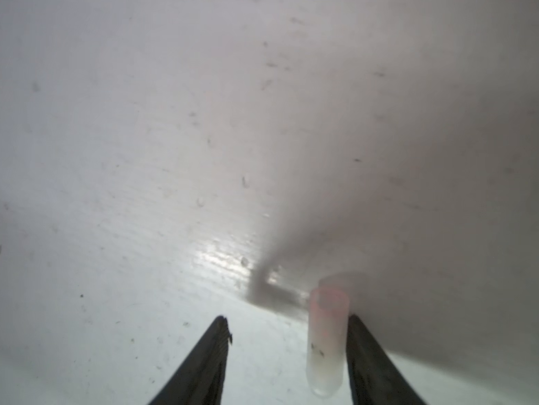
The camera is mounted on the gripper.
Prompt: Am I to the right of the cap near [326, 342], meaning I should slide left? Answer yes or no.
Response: No.

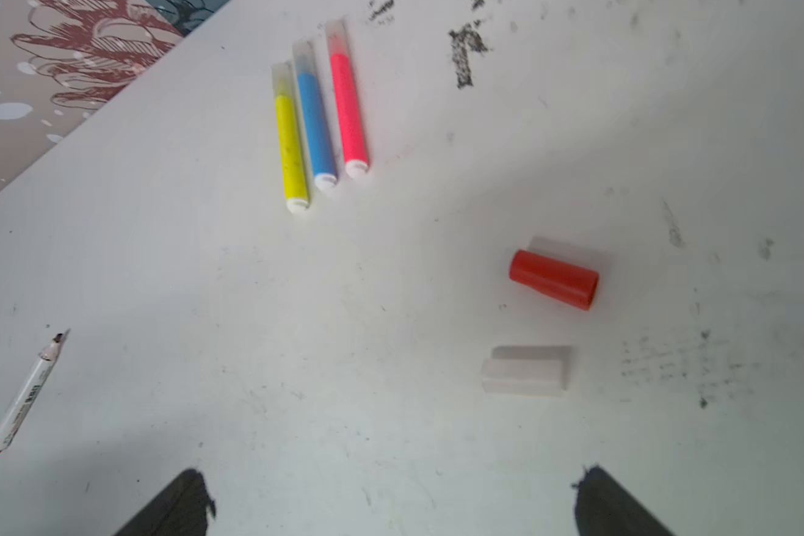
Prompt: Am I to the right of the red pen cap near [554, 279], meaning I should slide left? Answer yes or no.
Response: No.

